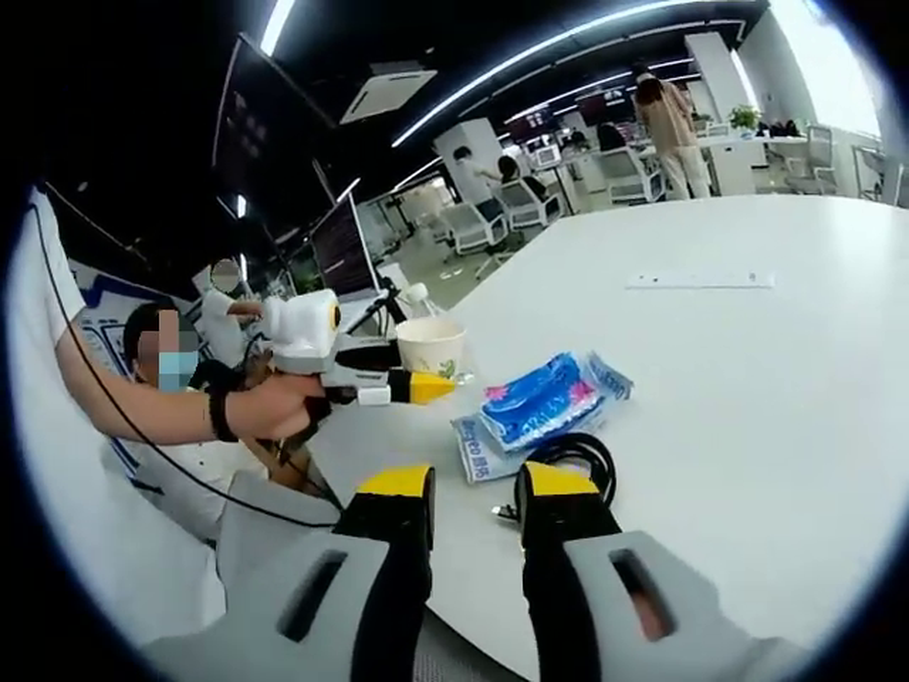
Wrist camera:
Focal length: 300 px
The distance from the camera to the cup is 27.7 cm.
The cup is roughly 6.3 cm across.
